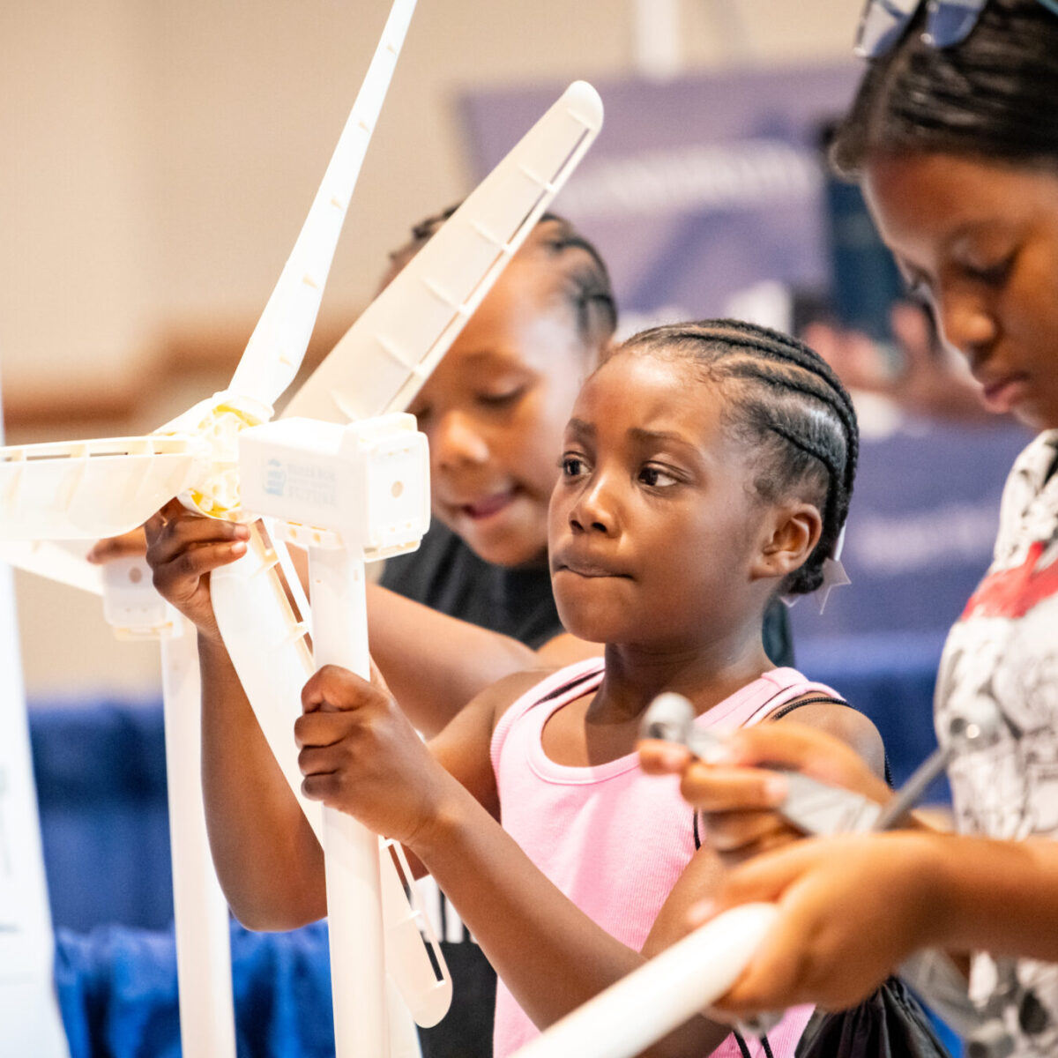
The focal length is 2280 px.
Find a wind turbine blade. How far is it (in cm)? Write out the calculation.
Pixel: (449, 271)
Endpoints: (328, 421), (598, 94)
Apparent size = √((598 − 328)² + (421 − 94)²) = 424 px
Actual size ≈ 26.0 cm
Depth = focal length × actual size ÷ apparent size = 2280 × 26.0 ÷ 424 = 139.8 cm
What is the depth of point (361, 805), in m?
1.182
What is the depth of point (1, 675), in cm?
171.5
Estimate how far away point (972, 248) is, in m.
1.183
